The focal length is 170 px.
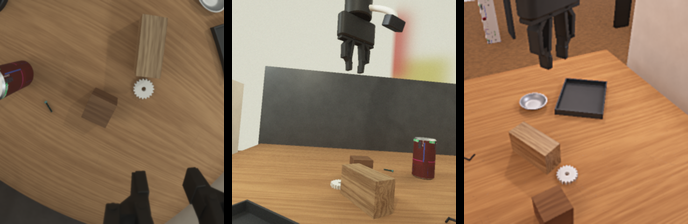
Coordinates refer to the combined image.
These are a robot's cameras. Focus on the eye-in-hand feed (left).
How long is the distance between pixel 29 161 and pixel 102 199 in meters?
0.27

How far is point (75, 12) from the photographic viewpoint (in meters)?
0.32

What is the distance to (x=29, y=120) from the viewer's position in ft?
1.39

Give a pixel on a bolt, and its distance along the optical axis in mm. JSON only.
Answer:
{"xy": [48, 106], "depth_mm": 400}

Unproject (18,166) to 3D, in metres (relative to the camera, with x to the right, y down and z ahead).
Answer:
(-0.313, 0.179, 0.491)

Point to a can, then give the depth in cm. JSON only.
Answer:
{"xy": [6, 79], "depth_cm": 27.1}

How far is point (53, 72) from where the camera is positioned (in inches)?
14.71

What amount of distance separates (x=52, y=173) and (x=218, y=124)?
50.5 cm

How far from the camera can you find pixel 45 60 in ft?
1.19

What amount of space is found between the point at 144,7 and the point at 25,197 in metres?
0.71

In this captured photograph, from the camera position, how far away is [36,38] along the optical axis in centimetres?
34.5

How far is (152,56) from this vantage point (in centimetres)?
28.9

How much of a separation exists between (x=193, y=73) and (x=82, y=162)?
37.1 centimetres

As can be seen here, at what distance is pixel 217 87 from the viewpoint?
36.1 cm

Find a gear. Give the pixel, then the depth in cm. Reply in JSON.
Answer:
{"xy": [142, 84], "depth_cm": 36.4}

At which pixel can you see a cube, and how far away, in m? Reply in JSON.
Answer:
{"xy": [100, 107], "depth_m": 0.339}

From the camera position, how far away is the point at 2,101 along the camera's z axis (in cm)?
40.8

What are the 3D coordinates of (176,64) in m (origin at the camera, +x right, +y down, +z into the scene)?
(0.141, -0.106, 0.350)
